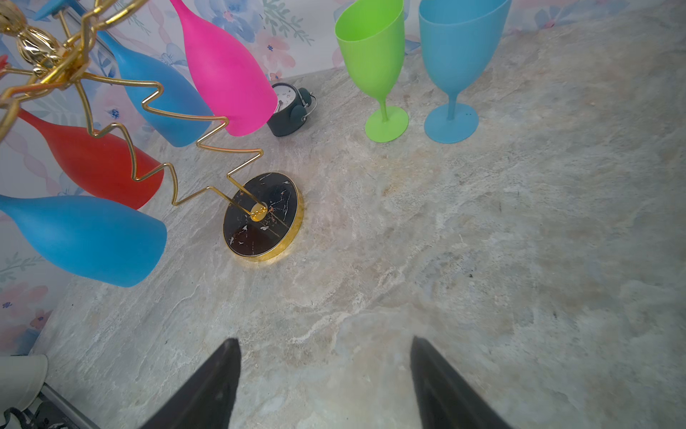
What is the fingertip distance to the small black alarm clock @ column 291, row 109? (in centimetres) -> Roughly 43.9cm.
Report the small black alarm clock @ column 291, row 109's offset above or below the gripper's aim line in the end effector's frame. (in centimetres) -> 4.9cm up.
